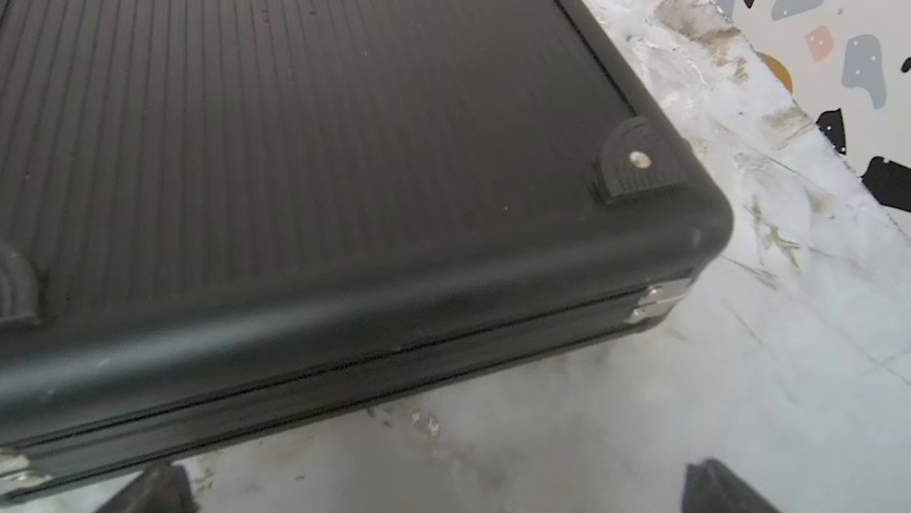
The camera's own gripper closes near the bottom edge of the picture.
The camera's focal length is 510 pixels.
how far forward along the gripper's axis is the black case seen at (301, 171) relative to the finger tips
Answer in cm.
5.2 cm
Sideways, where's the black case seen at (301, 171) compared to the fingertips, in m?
0.035 m left
